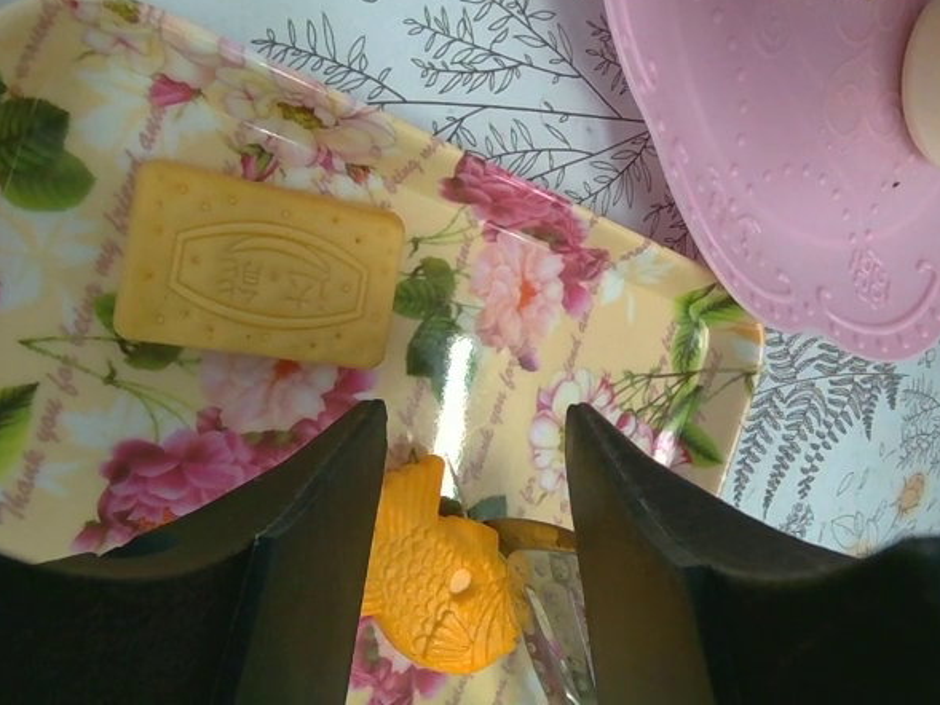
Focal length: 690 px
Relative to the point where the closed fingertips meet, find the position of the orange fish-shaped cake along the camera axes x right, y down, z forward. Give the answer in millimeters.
[-9, 46, 15]
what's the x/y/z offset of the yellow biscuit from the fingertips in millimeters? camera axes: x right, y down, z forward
[-44, -30, -8]
